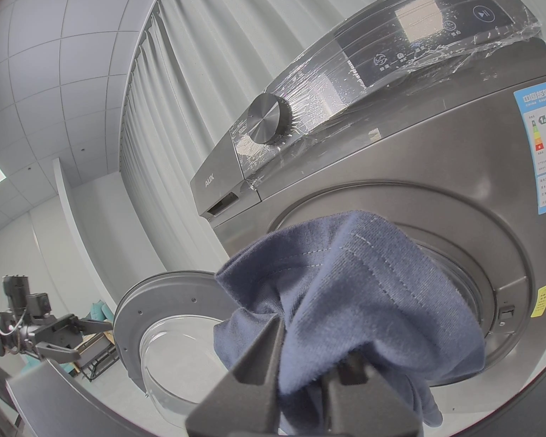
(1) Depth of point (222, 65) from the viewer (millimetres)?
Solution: 818 mm.
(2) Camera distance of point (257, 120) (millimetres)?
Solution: 201 mm.
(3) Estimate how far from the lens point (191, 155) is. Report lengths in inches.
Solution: 49.6 in.
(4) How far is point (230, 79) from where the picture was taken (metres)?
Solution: 0.826 m.
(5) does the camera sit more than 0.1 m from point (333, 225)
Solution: No.
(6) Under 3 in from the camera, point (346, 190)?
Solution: No.
